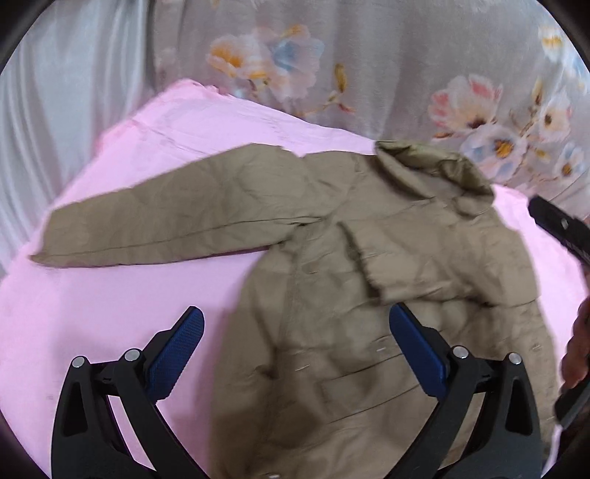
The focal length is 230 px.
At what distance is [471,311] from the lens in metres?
0.181

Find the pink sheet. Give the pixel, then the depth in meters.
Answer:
(110,313), 0.156 meters

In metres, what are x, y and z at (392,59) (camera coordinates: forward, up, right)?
(0.316, 0.357, 0.196)

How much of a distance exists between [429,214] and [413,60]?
1.055 ft

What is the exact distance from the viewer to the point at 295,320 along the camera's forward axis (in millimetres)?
166

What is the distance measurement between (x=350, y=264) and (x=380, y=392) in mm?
123

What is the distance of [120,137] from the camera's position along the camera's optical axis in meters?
0.287

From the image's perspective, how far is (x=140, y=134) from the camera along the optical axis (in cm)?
29.7

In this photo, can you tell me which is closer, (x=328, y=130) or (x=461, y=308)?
(x=461, y=308)

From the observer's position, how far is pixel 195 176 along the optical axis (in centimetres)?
26.3

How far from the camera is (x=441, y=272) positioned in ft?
0.715

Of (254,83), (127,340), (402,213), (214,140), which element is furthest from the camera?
(254,83)

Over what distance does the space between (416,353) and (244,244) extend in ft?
0.600

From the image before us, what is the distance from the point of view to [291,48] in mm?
350

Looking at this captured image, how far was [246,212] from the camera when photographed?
0.237m

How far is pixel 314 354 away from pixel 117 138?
0.450m

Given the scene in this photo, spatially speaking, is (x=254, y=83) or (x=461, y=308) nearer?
(x=461, y=308)

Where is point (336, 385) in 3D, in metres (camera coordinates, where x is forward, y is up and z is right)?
(0.133, -0.104, 0.029)

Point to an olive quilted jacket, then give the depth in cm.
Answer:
(332, 349), 15.2 cm
